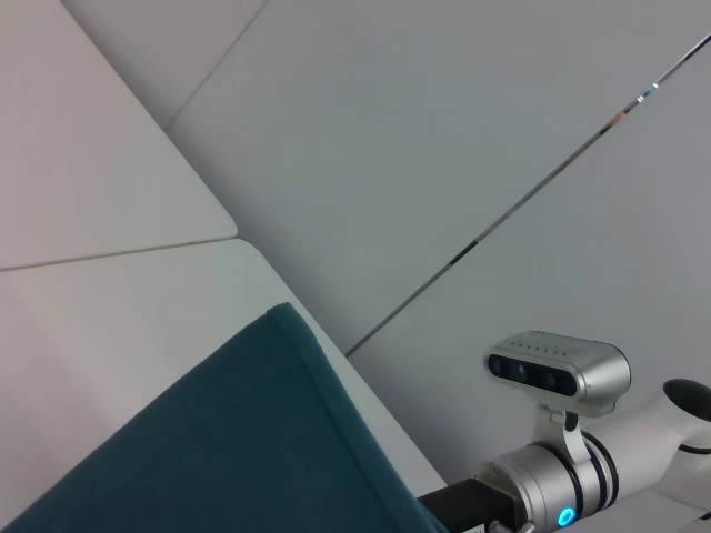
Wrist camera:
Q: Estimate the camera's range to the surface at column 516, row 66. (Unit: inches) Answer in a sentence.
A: The estimated depth of the surface at column 516, row 66 from the camera is 28.2 inches.
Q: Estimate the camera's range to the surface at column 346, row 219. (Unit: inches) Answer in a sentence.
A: The estimated depth of the surface at column 346, row 219 from the camera is 32.4 inches.
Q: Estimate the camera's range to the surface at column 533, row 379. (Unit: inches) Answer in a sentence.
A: The estimated depth of the surface at column 533, row 379 from the camera is 16.7 inches.
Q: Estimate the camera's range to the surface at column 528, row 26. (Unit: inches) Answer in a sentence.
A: The estimated depth of the surface at column 528, row 26 from the camera is 27.8 inches.
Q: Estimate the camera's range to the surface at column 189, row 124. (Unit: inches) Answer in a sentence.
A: The estimated depth of the surface at column 189, row 124 from the camera is 35.1 inches.
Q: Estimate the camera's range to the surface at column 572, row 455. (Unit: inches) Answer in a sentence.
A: The estimated depth of the surface at column 572, row 455 from the camera is 17.1 inches.
